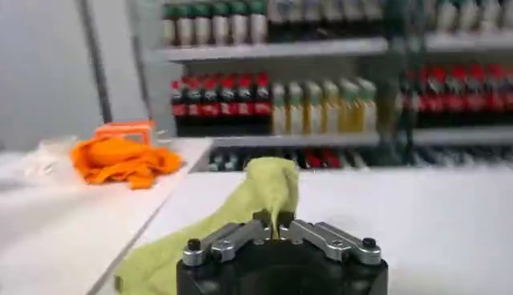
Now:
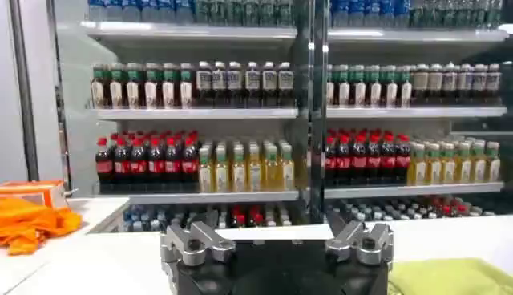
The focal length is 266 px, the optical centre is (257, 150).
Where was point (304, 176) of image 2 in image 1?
[390, 119]
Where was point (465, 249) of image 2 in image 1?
out of view
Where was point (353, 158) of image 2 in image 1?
[449, 98]
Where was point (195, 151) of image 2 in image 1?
[268, 92]
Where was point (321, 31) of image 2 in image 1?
out of view
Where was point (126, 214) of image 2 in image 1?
hidden
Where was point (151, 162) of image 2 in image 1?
[224, 104]
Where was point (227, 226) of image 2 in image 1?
[299, 168]
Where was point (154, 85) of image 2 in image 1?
[224, 20]
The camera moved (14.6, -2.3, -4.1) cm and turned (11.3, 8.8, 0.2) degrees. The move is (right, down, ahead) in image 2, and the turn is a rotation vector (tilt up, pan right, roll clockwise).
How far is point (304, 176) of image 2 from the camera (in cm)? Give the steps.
Match in image 1: (390, 119)
Lens distortion: small
With the camera's turn undone = (390, 119) rotated by (-11.3, -8.8, -0.2) degrees = (342, 172)
Disparity in x = 342 - 304 = 38 px
Pixels from centre = 342 - 257 = 85 px
Depth = (focal length * move right - pixels from centre * move ahead) / disparity = (266 * 14.6 - 85 * (-4.1)) / 38 = (3883.6 - (-348.5)) / 38 = 4232.1 / 38 = 111.4 cm
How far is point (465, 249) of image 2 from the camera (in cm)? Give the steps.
Match in image 1: out of view, so can't triangulate
Depth by eye ≈ 54.0 cm
